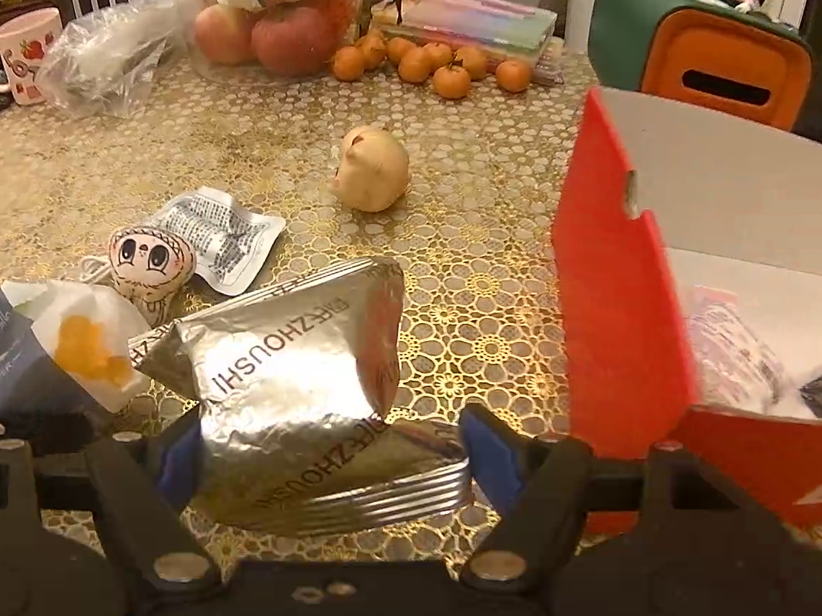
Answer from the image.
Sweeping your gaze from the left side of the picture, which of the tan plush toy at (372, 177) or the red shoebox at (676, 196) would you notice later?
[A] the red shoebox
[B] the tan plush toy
A
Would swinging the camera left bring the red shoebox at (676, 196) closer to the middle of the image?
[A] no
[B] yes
A
